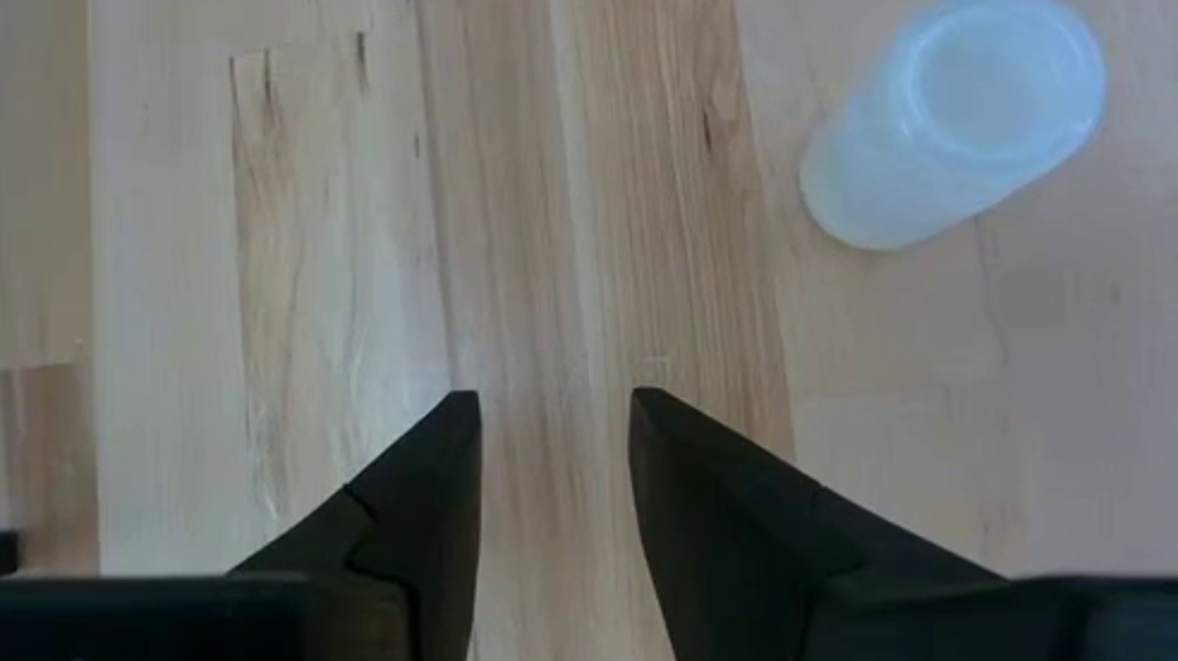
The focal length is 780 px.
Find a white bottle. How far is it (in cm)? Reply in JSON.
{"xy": [970, 113], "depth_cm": 11.5}
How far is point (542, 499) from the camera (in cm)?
18.0
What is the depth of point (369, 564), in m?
0.061
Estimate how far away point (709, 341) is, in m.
0.177
